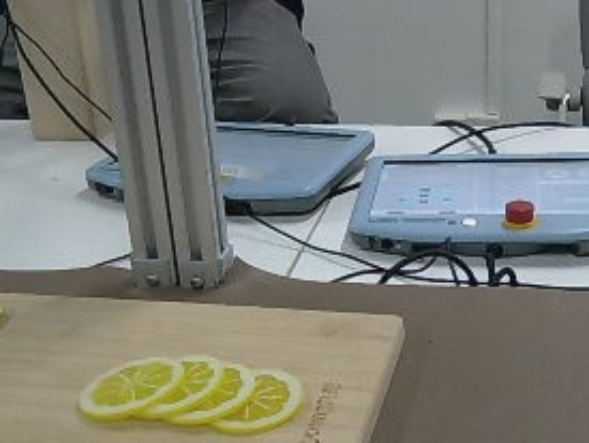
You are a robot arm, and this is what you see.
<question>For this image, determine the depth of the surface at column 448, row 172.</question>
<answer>about 112.5 centimetres</answer>
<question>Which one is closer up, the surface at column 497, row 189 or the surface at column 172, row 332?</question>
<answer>the surface at column 172, row 332</answer>
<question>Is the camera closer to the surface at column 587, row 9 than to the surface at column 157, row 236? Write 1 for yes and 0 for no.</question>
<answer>0</answer>
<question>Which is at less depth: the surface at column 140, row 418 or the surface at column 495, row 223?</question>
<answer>the surface at column 140, row 418</answer>
